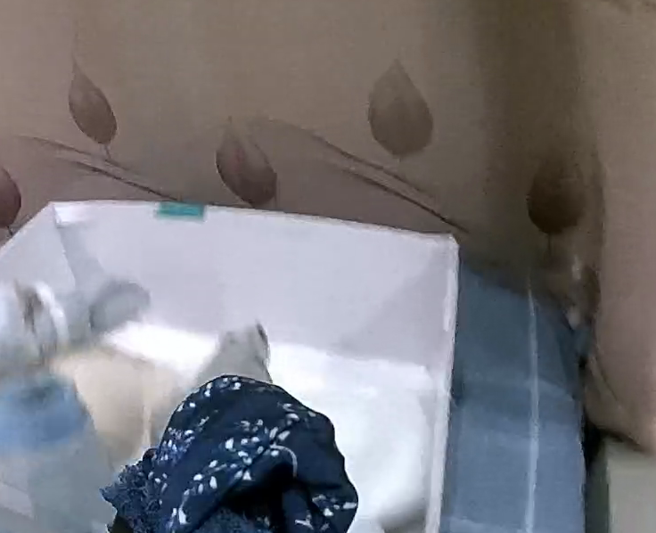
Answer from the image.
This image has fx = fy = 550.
What's the depth to point (496, 404), in m? Format: JSON -> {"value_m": 0.376}
what's the real distance point (217, 219) to point (376, 292)
Answer in m. Format: JSON -> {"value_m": 0.118}
How far away does point (338, 181) sit from the point where this was shot, in m? Format: JSON -> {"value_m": 0.501}
Does point (236, 421) lie beyond 0.045 m of the camera? Format: JSON -> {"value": true}
How far off is point (121, 110) from point (372, 238), in m? Format: JSON -> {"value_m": 0.296}
What's the camera's distance to point (217, 219), in m? Format: JSON -> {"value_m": 0.367}
Compute the norm of the vector from point (338, 181) to point (236, 421). Answer in m. Format: JSON -> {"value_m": 0.418}
What's the z-distance of point (372, 238) from the camera, in m? Format: JSON -> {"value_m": 0.352}
